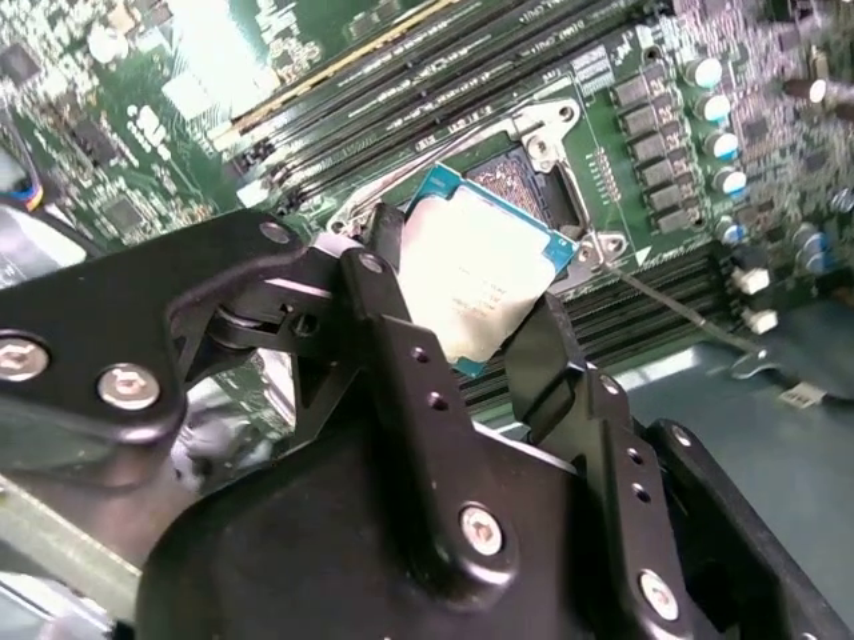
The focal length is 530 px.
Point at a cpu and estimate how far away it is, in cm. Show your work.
Pixel: (474, 274)
Edge pixels: (402, 238), (528, 311)
Apparent size = √((528 − 402)² + (311 − 238)²) = 146 px
Physical size ≈ 4.2 cm
Depth = focal length × physical size ÷ apparent size = 530 × 4.2 ÷ 146 = 15.2 cm
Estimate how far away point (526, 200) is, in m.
0.198
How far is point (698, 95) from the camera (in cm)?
17.9
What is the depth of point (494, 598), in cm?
6.2
